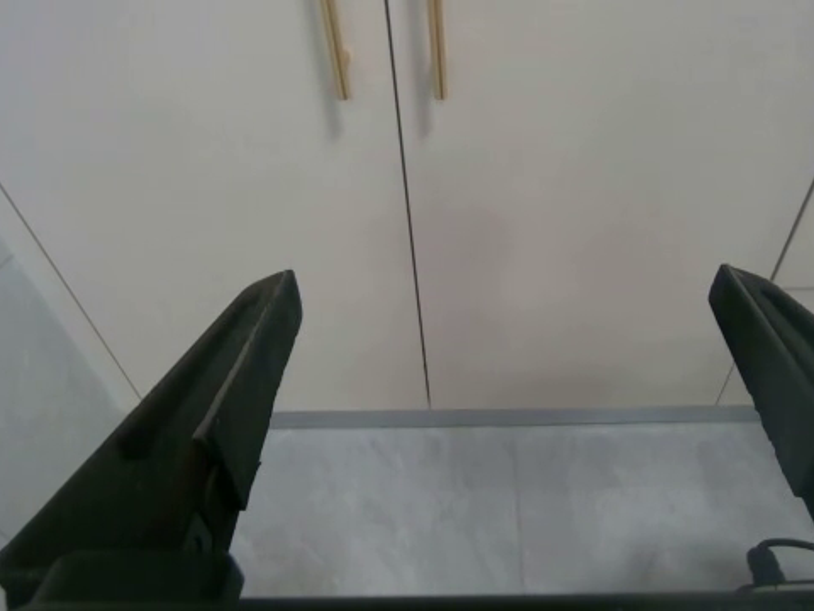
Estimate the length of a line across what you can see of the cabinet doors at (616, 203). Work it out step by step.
Actual size: about 39.6 cm
Endpoints: (412, 203), (799, 203)
Size in the image = 799 - 412 = 387 px
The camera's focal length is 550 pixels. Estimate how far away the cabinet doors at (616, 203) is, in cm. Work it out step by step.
Distance from the camera = focal length * actual size / size in the image = 550 * 39.6 / 387 = 56.3 cm
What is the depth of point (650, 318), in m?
0.661
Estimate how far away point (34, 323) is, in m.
0.637
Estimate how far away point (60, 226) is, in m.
0.582
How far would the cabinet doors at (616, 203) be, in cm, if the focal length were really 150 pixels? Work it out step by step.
Distance from the camera = focal length * actual size / size in the image = 150 * 39.6 / 387 = 15.3 cm
